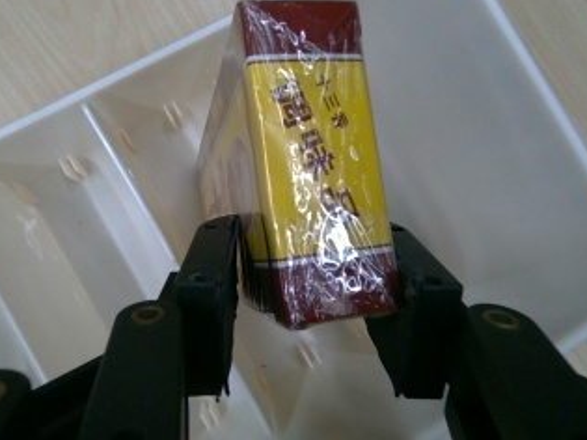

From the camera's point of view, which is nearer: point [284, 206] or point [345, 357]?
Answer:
Point [284, 206]
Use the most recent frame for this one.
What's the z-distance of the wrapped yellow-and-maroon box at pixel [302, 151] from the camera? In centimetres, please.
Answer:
Roughly 7.2 cm
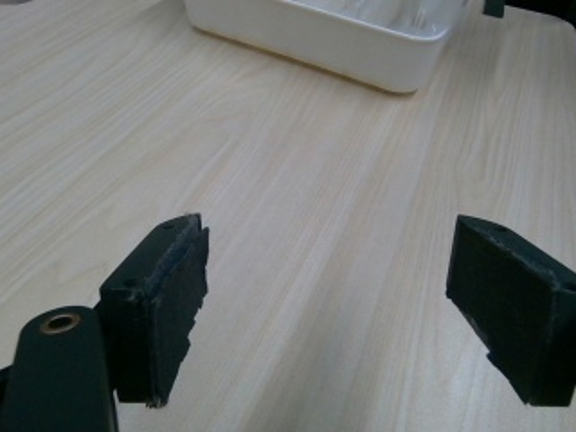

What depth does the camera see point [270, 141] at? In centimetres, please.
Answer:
Roughly 26.1 cm
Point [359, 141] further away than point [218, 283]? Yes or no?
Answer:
Yes
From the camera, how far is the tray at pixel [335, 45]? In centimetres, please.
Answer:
Roughly 28.9 cm
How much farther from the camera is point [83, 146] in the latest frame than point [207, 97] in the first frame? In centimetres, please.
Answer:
5.7 cm
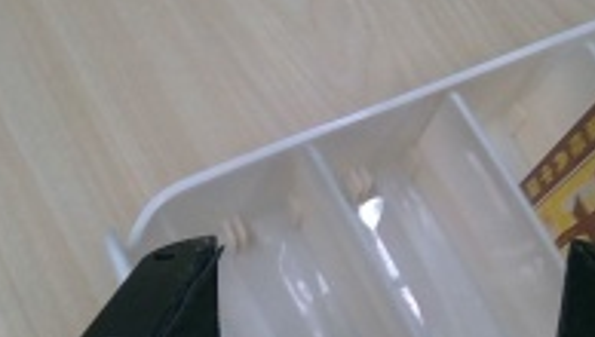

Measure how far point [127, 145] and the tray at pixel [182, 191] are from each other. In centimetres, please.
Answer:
Roughly 7.0 cm
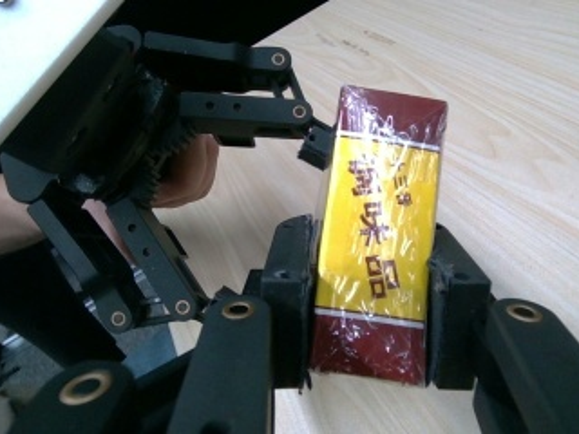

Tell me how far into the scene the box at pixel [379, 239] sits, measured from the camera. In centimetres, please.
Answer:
Roughly 8.3 cm
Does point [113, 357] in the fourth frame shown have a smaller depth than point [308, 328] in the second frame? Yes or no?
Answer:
No
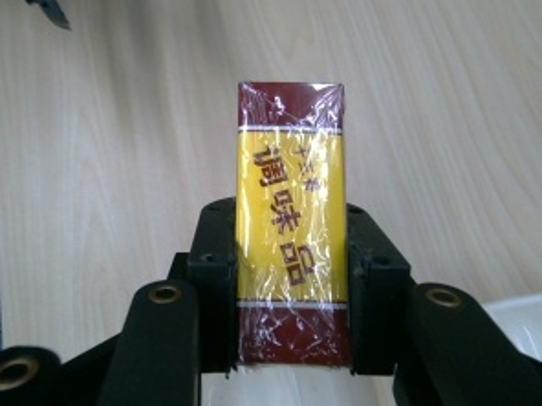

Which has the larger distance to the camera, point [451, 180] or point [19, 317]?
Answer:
Point [451, 180]
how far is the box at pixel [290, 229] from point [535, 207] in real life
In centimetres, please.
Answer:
Roughly 27.3 cm
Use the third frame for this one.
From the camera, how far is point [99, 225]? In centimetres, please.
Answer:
Roughly 24.4 cm
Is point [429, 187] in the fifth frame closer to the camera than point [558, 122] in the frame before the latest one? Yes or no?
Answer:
No
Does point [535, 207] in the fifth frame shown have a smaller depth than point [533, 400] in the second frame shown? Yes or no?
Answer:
No
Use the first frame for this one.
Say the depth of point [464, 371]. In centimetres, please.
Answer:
Roughly 6.9 cm
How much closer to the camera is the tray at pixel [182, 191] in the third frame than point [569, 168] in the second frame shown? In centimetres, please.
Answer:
6.5 cm
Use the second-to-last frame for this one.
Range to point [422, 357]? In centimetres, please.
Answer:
Roughly 7.8 cm
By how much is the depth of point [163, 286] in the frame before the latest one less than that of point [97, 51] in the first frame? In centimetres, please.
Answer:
4.2 cm
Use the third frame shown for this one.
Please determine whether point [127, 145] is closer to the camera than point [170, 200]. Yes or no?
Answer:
No
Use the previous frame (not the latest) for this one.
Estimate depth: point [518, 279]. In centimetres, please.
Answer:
Roughly 19.3 cm
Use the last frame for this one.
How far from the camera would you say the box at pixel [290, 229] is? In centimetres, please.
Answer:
Roughly 8.6 cm
